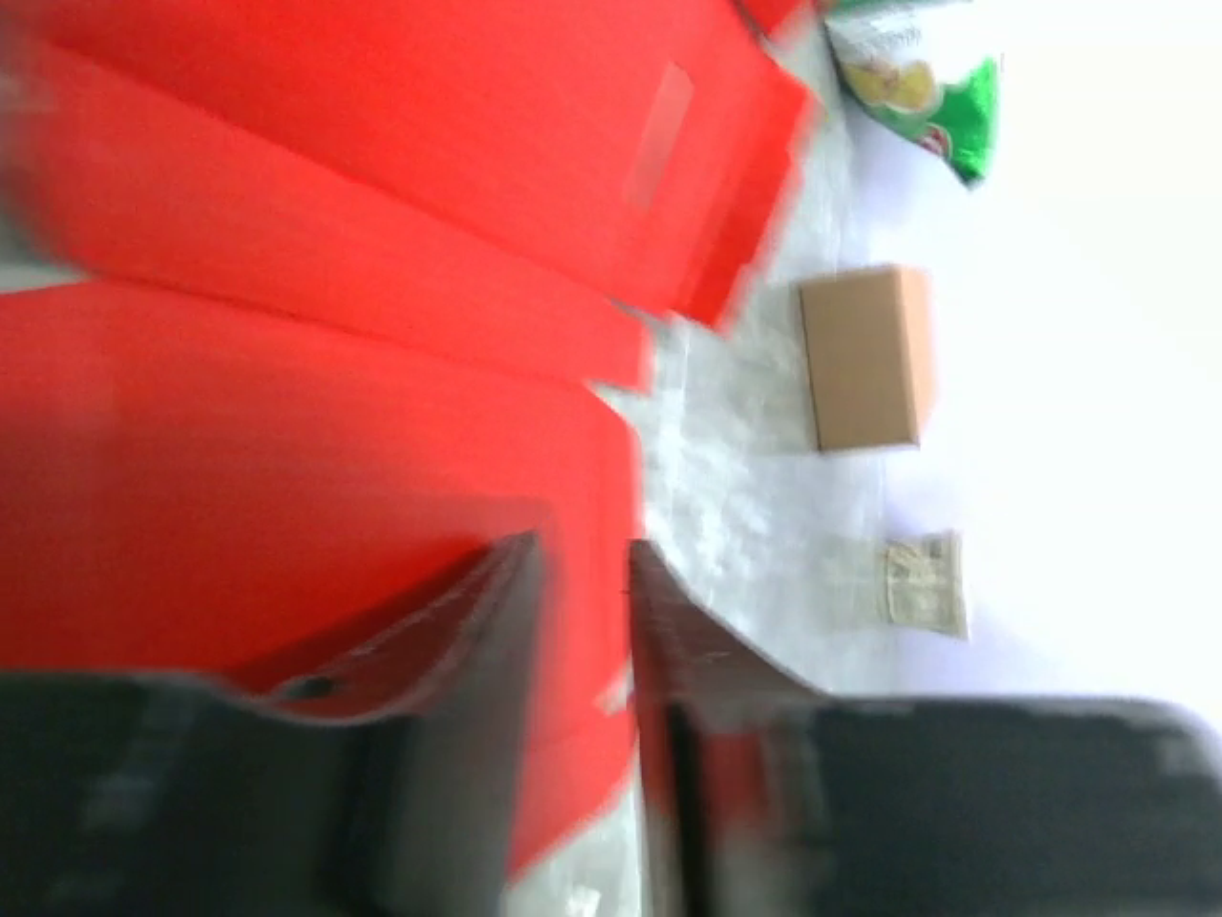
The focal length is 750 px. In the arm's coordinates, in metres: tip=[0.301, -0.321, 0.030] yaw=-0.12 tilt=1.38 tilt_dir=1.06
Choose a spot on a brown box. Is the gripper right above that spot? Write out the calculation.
Brown box: pixel (863, 316)
Where the gripper would land: (515, 555)
Error right in the image ≈ 0.238 m
Error up in the image ≈ 0.151 m
Image right, in the arm's axes = (cos(yaw), sin(yaw)) = (cos(-0.12), sin(-0.12)) = (0.993, -0.120)
Image up, in the arm's axes = (-sin(yaw), cos(yaw)) = (0.120, 0.993)
Move = error right × image right + error up × image up = 0.238 × (0.993, -0.120) + 0.151 × (0.120, 0.993) = (0.254, 0.121) m
Target = tip + move = (0.301, -0.321) + (0.254, 0.121) = (0.555, -0.200) m
Distance to move = √(0.254² + 0.121²) = 0.281 m
Lined up (within 0.02 m)? 0.281 ≥ 0.02, so no
